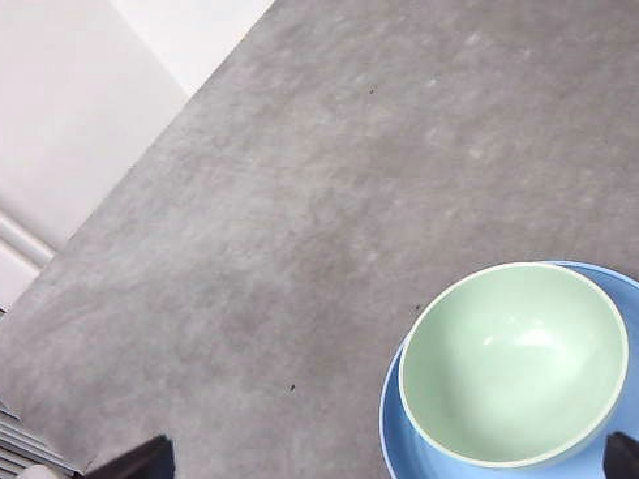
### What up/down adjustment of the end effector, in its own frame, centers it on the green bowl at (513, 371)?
Down 0.110 metres.

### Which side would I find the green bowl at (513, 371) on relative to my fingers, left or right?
Right.

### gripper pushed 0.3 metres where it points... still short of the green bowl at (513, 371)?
No.

